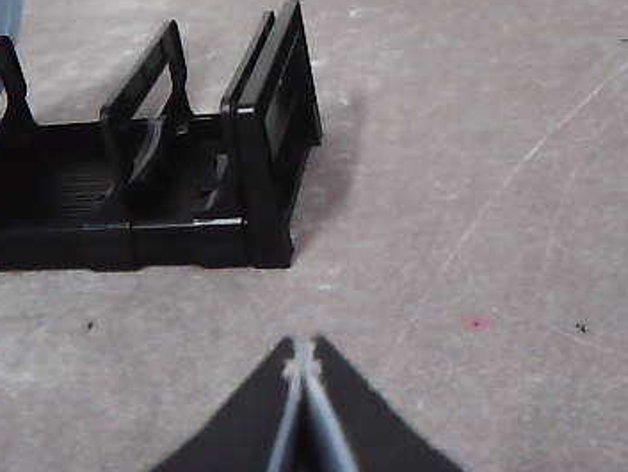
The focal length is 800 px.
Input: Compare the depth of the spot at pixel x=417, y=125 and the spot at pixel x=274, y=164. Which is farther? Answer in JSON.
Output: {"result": "spot at pixel x=417, y=125"}
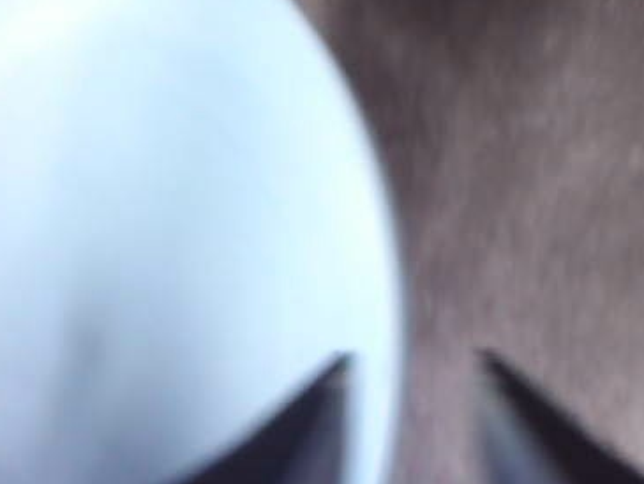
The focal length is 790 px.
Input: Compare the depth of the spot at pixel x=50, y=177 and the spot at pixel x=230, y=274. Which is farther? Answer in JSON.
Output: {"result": "spot at pixel x=50, y=177"}
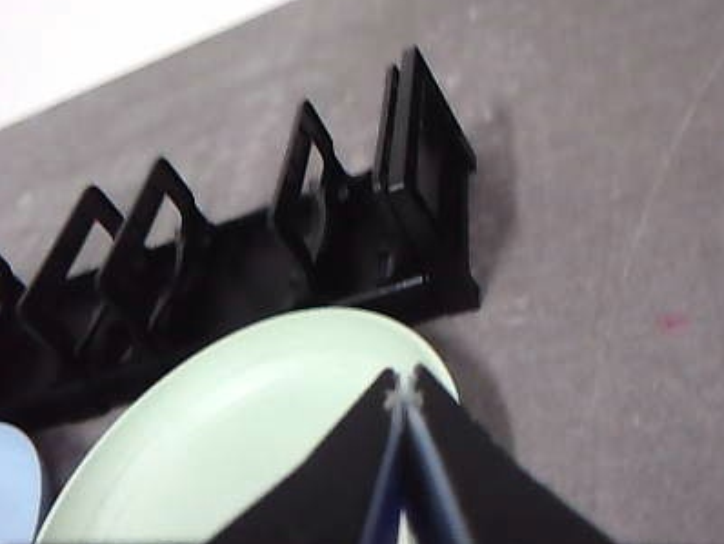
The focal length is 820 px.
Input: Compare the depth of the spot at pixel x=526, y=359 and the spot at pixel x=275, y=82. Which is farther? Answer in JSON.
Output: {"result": "spot at pixel x=275, y=82"}
